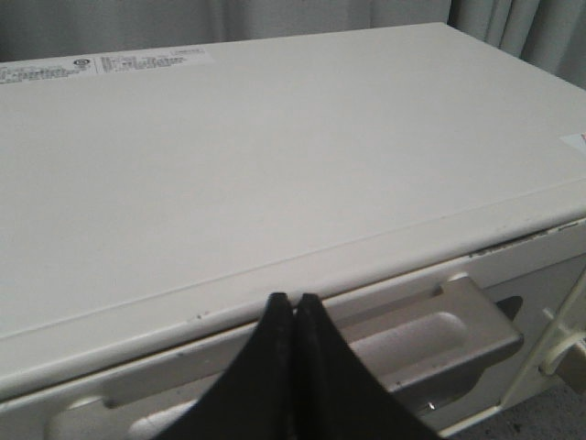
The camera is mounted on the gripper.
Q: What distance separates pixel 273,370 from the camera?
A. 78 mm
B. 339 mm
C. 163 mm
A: A
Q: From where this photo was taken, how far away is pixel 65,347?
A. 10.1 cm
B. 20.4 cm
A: A
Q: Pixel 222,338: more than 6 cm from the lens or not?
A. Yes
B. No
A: A
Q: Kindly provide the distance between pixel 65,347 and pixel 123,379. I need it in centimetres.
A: 1.6 cm
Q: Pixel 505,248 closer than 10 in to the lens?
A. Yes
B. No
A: A
